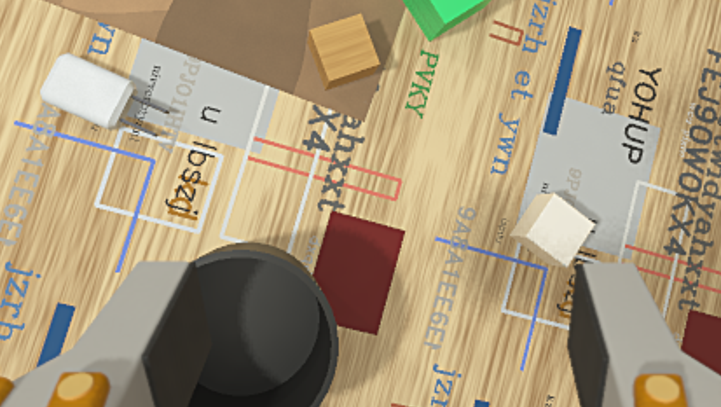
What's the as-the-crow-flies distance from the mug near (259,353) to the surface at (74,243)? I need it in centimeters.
roughly 10.5 cm
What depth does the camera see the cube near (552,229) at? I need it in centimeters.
roughly 36.7 cm
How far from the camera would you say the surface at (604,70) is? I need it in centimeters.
roughly 40.2 cm
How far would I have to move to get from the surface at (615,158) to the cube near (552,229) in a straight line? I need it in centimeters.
roughly 7.1 cm
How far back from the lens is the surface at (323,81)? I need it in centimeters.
roughly 37.4 cm
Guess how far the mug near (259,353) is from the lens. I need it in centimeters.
roughly 37.3 cm
